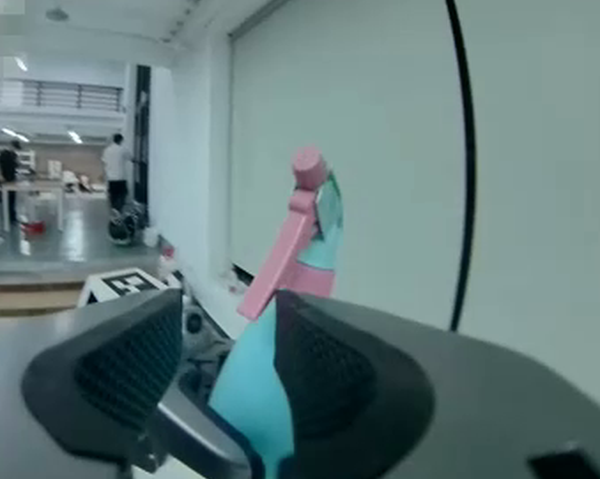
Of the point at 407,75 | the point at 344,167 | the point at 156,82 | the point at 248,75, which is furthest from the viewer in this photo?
the point at 156,82

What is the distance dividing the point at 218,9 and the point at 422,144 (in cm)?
181.6

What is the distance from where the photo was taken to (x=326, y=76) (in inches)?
51.88

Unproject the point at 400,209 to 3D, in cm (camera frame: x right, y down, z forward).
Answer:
(45.2, -12.0, 121.9)

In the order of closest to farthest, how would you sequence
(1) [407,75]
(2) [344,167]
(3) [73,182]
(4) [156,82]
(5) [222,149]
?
1. (1) [407,75]
2. (2) [344,167]
3. (5) [222,149]
4. (4) [156,82]
5. (3) [73,182]

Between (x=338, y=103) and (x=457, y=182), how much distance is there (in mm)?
702

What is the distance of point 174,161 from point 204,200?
986 millimetres

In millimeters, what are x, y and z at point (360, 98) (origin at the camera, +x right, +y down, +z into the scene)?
(328, -671, 1218)

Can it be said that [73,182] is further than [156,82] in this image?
Yes

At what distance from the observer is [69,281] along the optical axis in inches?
88.67

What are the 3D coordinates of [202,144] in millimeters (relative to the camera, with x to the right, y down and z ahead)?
(-863, -849, 2184)

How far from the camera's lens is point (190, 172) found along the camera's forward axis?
2.486 metres

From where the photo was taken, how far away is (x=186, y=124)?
242.8cm

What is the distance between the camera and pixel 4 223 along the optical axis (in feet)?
9.157

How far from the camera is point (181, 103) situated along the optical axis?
247.2 centimetres

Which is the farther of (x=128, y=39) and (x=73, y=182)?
(x=73, y=182)

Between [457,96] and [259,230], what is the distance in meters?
1.562

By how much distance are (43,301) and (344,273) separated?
2.819 metres

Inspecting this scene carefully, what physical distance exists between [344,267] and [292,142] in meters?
0.809

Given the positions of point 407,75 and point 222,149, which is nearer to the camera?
point 407,75

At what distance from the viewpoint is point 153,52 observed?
2.270m

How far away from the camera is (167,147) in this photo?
2988mm

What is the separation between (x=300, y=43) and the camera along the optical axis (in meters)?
1.371
